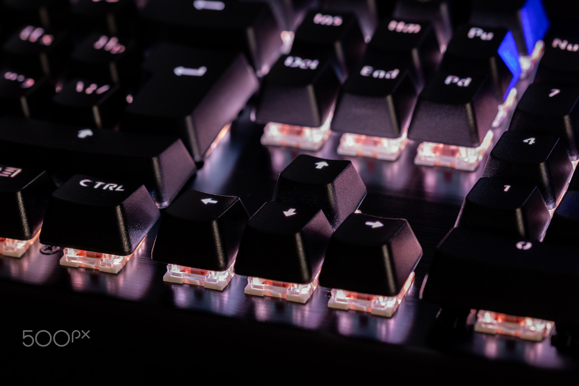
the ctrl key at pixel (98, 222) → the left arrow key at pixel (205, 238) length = 2 centimeters
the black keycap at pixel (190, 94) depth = 26 centimeters
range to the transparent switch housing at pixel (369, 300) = 21 centimeters
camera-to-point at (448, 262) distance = 20 centimeters
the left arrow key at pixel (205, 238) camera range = 21 centimeters
